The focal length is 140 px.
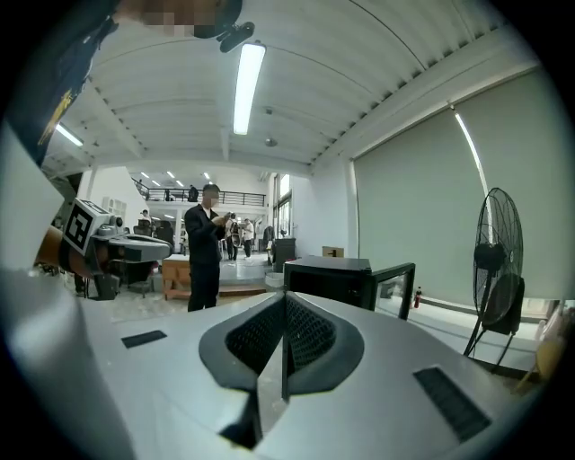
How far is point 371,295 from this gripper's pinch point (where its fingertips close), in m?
0.464

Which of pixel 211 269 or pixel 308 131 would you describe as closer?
pixel 211 269

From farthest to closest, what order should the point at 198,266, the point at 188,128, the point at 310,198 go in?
the point at 310,198 → the point at 188,128 → the point at 198,266

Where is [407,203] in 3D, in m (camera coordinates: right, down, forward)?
(1.504, -0.308, 1.366)

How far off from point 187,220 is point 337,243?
7.448ft

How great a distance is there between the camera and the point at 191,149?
223.5 cm

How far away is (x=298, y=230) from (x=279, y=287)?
6.660 ft

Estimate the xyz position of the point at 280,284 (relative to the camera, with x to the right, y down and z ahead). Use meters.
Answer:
(-0.112, 0.910, 2.093)

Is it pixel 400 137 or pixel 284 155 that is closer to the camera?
pixel 400 137

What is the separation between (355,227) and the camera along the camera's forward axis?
2127 millimetres

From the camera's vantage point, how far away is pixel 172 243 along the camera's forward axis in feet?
8.038

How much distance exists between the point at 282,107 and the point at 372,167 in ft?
5.259

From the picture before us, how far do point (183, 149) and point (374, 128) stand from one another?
3.470m

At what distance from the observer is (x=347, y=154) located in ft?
7.040

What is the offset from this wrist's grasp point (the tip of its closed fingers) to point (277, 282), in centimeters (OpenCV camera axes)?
(-16.1, 81.5, 195.9)

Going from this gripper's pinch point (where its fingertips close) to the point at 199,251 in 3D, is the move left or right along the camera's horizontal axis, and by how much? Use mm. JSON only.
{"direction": "left", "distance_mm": 938}

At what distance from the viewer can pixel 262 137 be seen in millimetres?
2130

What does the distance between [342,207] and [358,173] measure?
0.652m

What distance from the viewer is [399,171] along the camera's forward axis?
1.423 metres

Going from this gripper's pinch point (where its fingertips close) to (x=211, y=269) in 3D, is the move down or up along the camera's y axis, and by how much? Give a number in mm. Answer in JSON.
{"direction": "down", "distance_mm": 411}

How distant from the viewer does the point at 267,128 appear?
192.9cm

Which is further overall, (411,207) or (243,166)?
(243,166)

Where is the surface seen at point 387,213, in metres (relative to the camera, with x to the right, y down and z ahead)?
(1.398, -0.205, 1.645)

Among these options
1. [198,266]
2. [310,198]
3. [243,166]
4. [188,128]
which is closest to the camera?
[198,266]

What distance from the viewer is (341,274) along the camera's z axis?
1.679ft

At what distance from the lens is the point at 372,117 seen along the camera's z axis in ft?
4.598

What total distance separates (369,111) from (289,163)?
1920 millimetres
